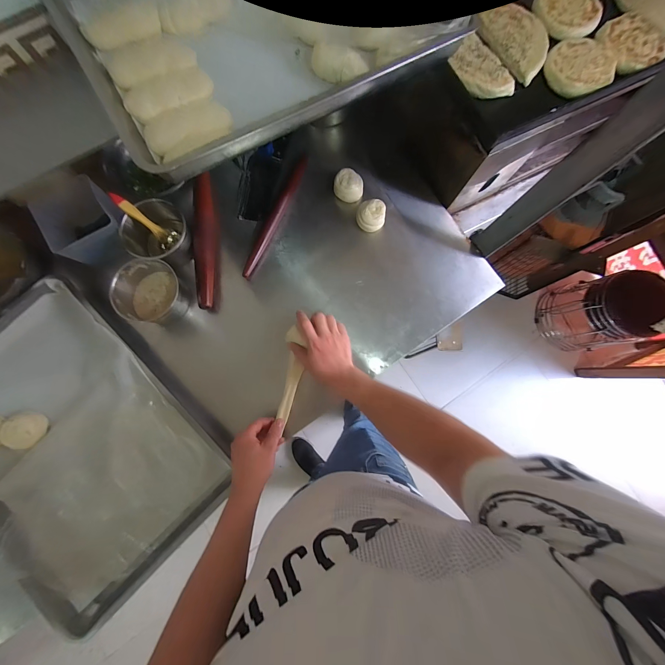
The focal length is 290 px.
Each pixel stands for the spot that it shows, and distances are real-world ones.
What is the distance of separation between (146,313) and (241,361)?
247mm

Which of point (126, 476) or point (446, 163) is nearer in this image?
point (126, 476)

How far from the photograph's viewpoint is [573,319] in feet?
5.059

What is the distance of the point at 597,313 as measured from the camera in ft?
4.167

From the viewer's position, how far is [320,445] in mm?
1463

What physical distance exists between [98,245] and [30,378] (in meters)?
0.358

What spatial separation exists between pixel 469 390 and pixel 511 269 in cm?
87.7

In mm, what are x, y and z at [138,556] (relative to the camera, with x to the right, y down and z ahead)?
(-378, 437, 558)

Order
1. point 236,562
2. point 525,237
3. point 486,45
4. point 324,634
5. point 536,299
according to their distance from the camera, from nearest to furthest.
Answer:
1. point 324,634
2. point 236,562
3. point 486,45
4. point 525,237
5. point 536,299

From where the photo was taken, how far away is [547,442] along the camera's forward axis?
179.2 centimetres

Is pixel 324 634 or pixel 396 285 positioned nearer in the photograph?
pixel 324 634

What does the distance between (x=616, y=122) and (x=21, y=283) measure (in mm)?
1039

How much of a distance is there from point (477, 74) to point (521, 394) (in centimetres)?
181.3

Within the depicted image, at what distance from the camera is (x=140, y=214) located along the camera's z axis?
23.52 inches

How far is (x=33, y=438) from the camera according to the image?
572mm

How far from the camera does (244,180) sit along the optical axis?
0.684 metres

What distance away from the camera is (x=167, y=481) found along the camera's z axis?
0.586 metres

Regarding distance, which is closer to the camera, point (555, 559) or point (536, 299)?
point (555, 559)

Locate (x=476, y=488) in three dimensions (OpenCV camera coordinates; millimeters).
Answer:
(143, 155, 285)

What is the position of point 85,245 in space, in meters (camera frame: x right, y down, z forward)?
(-0.500, -0.177, 0.580)

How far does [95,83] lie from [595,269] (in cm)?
159.5

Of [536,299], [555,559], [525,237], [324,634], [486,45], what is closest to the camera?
[555,559]

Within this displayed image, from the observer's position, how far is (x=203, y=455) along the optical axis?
58.8 centimetres
